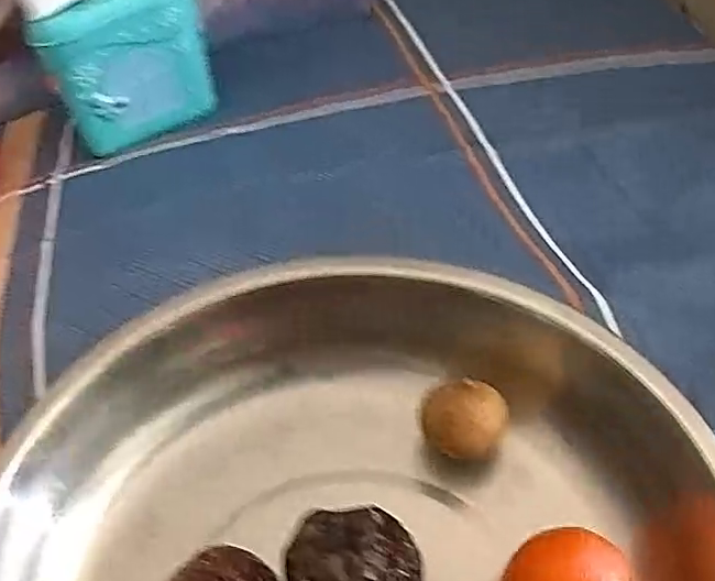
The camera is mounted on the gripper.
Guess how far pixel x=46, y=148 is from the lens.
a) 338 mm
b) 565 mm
a

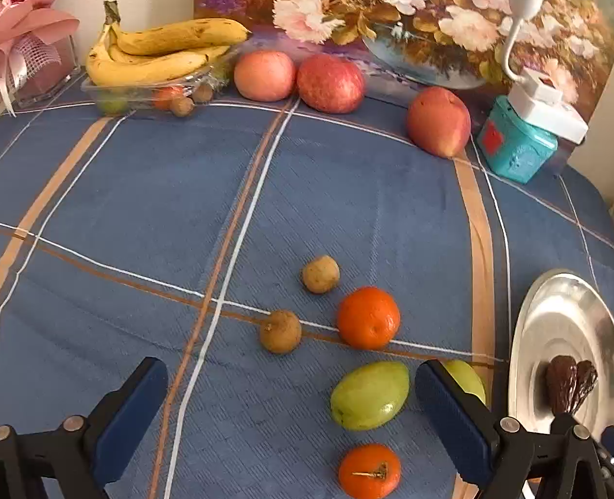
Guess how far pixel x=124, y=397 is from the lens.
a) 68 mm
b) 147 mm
a

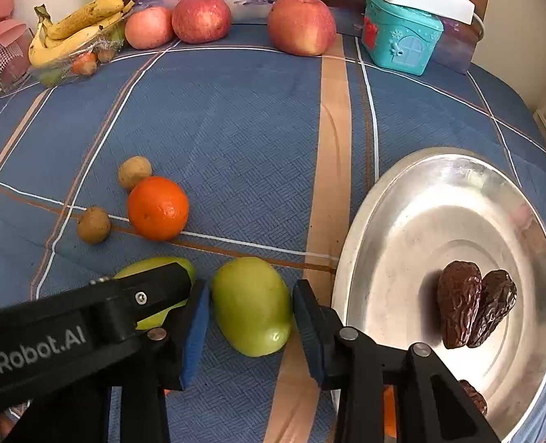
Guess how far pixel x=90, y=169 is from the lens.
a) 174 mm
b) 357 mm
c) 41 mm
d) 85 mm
a

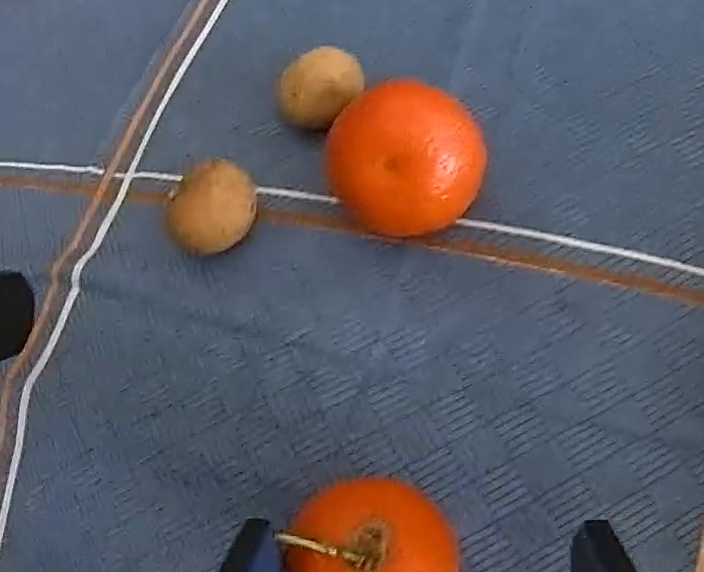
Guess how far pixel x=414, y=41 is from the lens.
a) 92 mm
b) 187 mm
b

